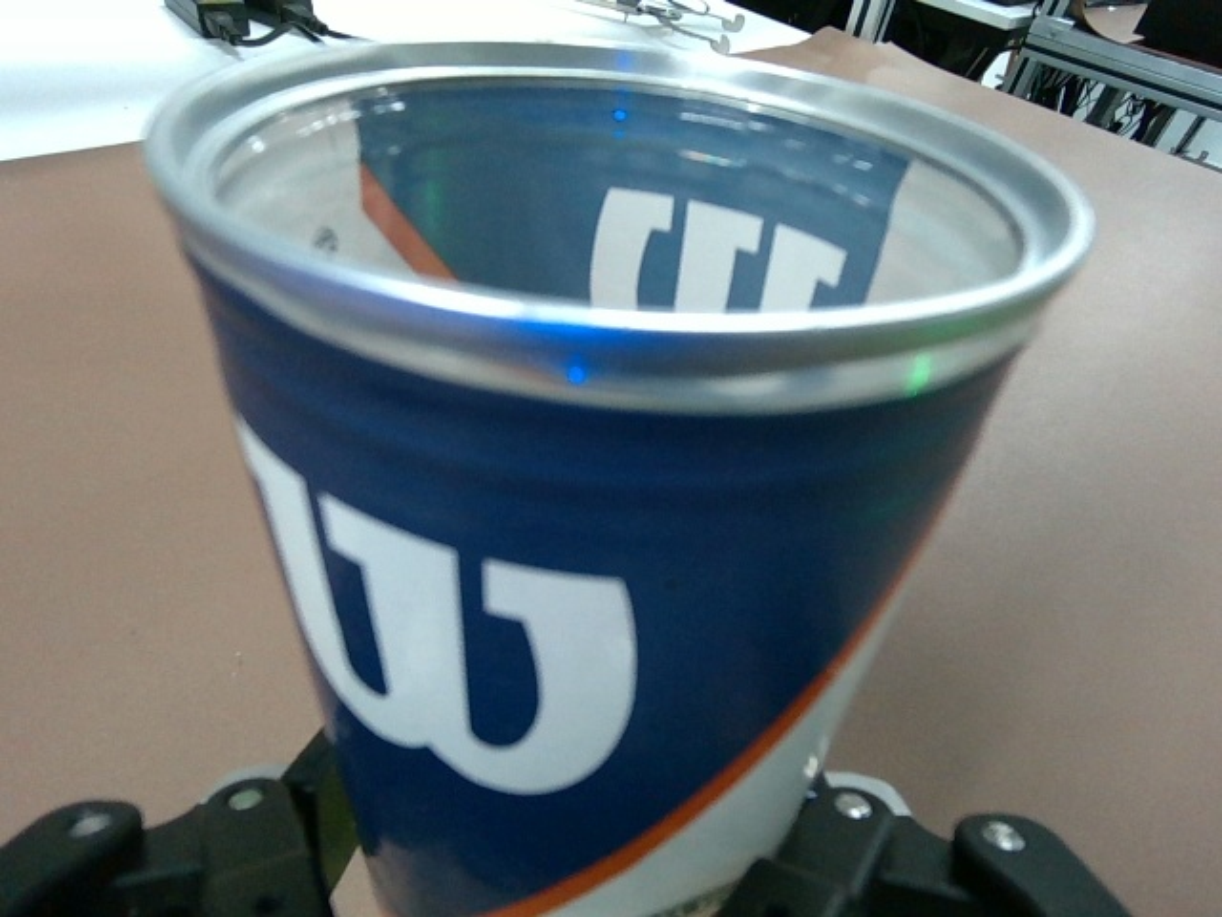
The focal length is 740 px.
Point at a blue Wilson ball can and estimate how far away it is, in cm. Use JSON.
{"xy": [573, 516], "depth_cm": 7.3}
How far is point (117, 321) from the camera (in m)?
0.361
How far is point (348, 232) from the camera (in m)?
0.118
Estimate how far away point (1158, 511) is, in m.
0.363
